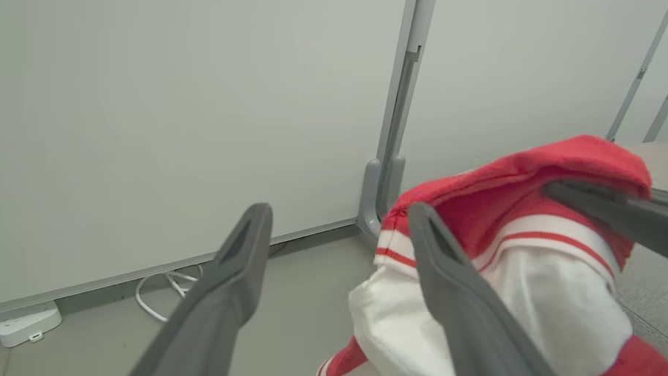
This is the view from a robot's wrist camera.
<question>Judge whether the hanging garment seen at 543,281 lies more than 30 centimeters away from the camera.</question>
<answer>no</answer>
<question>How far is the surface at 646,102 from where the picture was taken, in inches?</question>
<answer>47.9</answer>
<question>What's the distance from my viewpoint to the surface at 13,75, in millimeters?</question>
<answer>456</answer>
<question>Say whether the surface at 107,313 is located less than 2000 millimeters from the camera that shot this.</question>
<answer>yes</answer>
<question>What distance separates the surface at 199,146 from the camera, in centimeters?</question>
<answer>62.2</answer>
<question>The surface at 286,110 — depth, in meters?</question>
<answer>0.667</answer>
